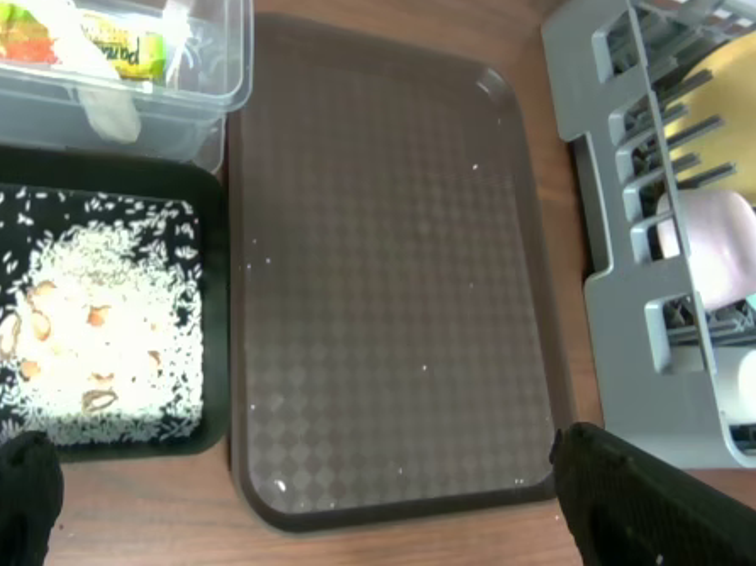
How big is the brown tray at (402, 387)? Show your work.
Real size ≈ 40.5 cm
Opposite edges: (396, 44), (402, 517)
Apparent size = √((402 - 396)² + (517 - 44)²) = 473 px
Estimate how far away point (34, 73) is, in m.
0.289
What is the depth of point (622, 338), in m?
0.489
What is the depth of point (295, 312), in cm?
40.9
